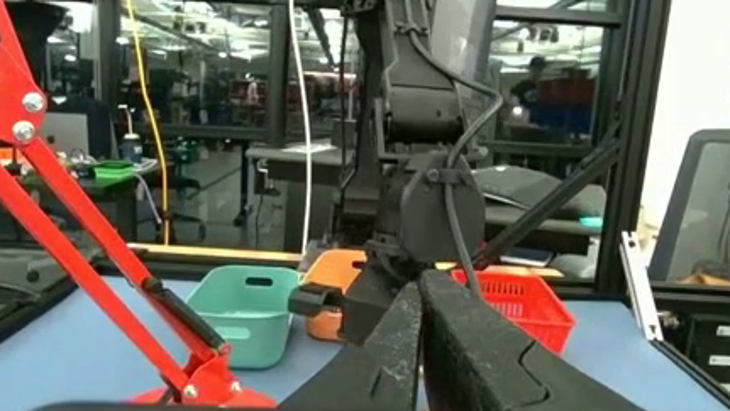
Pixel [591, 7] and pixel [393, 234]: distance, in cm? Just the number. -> 352.8
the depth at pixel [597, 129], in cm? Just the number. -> 344.5
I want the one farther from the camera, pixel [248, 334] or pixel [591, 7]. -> pixel [591, 7]
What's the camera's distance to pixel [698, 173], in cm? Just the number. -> 134.9
